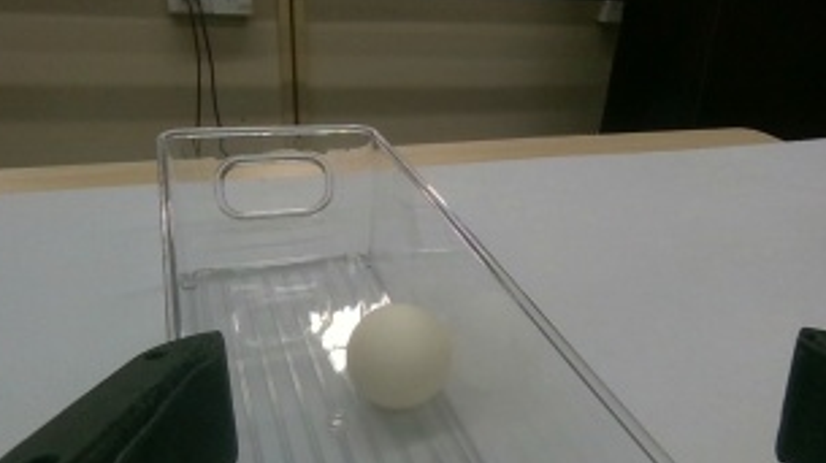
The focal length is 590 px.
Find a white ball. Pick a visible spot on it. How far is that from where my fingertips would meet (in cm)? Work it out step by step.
Where the fingertips would meet: at (500, 350), depth ≈ 11.2 cm
White ball: at (402, 339), depth ≈ 22.2 cm
Forward = object depth − fingertip depth = 22.2 − 11.2 = 11.0 cm
Right of the fingertips ≈ -2.7 cm
Down from the fingertips ≈ 0.2 cm
Straight-line distance = √(forward² + right² + down²) = √(11.0² + (-2.7)² + 0.2²) = 11.3 cm
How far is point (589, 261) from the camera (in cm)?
34.6
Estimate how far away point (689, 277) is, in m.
0.34
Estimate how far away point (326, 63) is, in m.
1.40
